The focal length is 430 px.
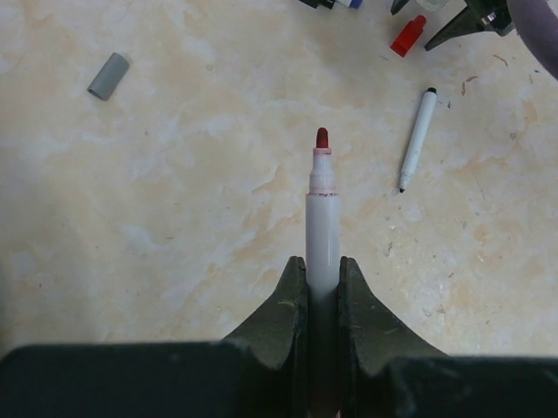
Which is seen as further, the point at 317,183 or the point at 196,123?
the point at 196,123

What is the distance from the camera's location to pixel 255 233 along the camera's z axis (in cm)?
28.6

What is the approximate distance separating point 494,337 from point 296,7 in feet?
0.926

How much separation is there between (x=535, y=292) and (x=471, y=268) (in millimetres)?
55

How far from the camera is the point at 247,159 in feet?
0.965

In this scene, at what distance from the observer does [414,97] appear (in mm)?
314

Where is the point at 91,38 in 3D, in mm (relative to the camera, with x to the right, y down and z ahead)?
(-125, -115, 300)

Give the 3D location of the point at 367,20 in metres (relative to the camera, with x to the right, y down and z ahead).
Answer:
(0.069, -0.146, 0.322)

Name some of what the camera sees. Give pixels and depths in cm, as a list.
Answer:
- short grey cap [108, 75]: 29.0 cm
- pen [323, 215]: 11.1 cm

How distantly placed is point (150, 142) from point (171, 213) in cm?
4.9

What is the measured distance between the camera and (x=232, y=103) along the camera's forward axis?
0.301 meters

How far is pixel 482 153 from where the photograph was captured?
31.1cm

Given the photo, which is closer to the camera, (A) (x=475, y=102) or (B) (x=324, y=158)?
(B) (x=324, y=158)

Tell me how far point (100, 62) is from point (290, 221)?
166mm

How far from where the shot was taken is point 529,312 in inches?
11.46

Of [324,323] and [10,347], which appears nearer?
[324,323]

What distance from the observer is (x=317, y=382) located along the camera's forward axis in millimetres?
109

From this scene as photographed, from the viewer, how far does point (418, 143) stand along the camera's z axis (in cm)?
29.9
